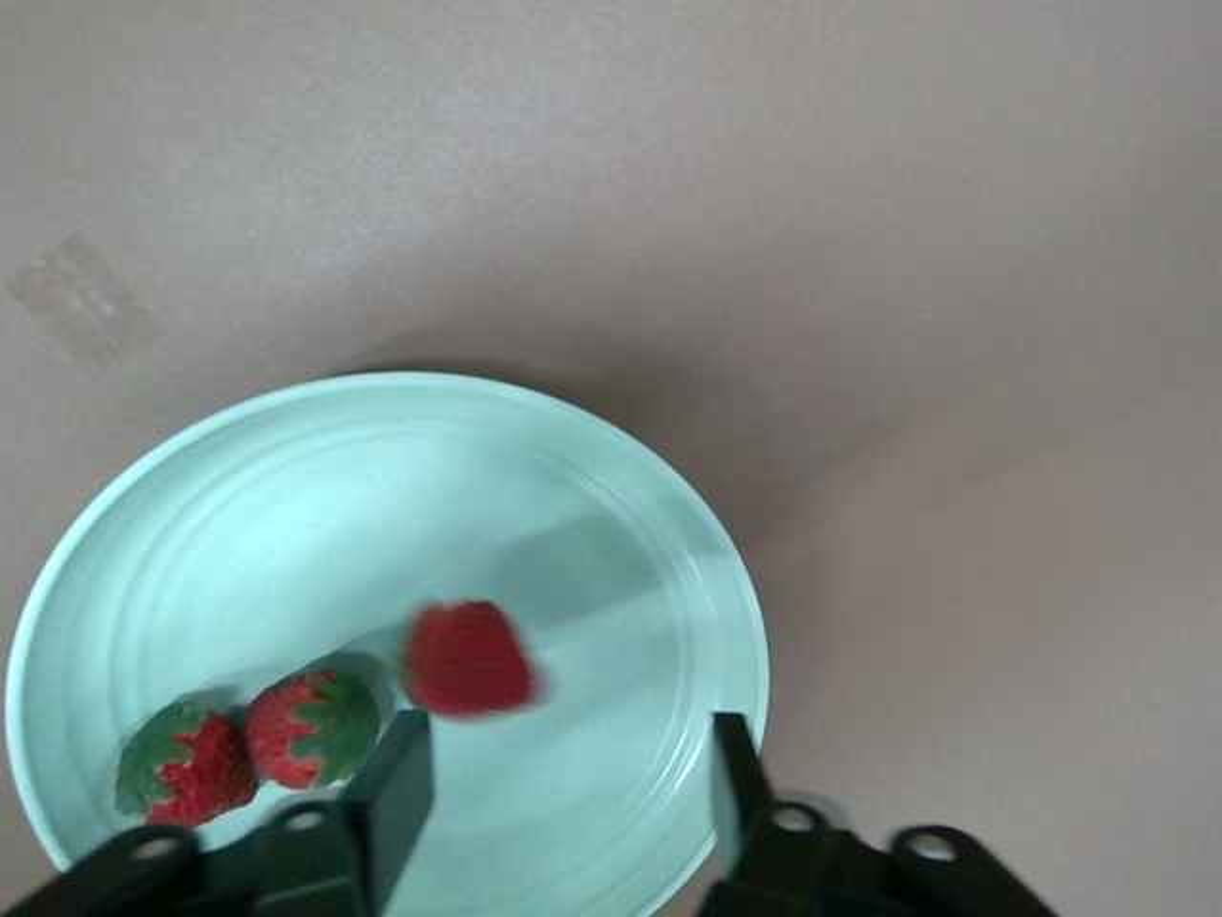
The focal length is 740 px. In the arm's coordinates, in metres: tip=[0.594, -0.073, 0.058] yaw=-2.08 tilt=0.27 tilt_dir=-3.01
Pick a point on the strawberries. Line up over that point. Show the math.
Strawberries: at (468, 661)
Where the gripper would land: (549, 617)
Offset right in the image ≈ -0.023 m
Offset up in the image ≈ 0.003 m
Image right, in the arm's axes = (cos(yaw), sin(yaw)) = (cos(-2.08), sin(-2.08)) = (-0.487, -0.873)
Image up, in the arm's axes = (-sin(yaw), cos(yaw)) = (0.873, -0.487)
Move = offset right × image right + offset up × image up = -0.023 × (-0.487, -0.873) + 0.003 × (0.873, -0.487) = (0.014, 0.019) m
New position = tip + move = (0.594, -0.073) + (0.014, 0.019) = (0.608, -0.054) m
Length of the move = √(0.014² + 0.019²) = 0.024 m
Lined up before the move (within 0.02 m)? 0.024 ≥ 0.02, so no
